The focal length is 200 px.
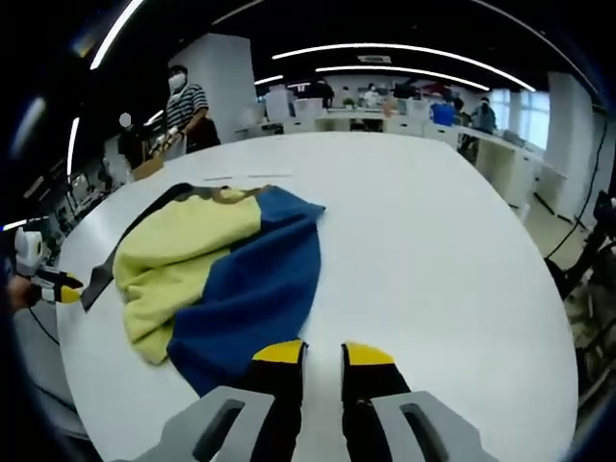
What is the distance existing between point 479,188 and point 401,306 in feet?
1.088

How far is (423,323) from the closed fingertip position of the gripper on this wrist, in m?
0.071

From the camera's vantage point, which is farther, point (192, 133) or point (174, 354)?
point (192, 133)

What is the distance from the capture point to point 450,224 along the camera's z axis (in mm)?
220

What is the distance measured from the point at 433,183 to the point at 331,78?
5.439 metres

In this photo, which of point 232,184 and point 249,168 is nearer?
point 232,184

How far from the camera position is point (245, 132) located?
240.0 centimetres

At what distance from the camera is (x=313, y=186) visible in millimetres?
329

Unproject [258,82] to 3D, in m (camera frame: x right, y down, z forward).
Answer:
(-1.376, -3.837, 3.457)

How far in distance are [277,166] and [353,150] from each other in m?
0.199

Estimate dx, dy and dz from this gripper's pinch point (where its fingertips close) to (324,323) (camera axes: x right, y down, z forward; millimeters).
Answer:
(-6, 2, 20)

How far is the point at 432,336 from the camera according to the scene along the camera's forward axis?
0.412 feet

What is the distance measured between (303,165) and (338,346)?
1.254ft

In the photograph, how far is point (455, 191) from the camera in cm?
28.6

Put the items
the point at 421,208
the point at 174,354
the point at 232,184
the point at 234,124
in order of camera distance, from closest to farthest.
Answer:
the point at 174,354 → the point at 421,208 → the point at 232,184 → the point at 234,124

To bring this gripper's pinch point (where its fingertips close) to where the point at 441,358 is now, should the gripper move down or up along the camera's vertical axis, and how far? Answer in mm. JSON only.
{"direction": "down", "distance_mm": 24}

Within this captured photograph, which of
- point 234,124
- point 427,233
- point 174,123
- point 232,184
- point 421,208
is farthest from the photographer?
point 234,124

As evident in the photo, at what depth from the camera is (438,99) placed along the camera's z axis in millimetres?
3193

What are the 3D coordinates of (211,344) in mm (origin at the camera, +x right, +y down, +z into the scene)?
(-79, 71, 125)

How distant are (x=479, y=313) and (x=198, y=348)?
228 millimetres

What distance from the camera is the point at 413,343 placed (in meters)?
0.125

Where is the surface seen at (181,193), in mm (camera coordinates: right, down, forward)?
(-275, -108, 338)

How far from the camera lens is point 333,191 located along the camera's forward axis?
12.13 inches

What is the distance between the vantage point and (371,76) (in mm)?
3691

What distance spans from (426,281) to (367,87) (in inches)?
219.10

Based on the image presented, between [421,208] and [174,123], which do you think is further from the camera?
[174,123]

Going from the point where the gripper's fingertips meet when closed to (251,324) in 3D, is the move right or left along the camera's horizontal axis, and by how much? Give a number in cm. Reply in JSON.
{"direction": "left", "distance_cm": 6.2}
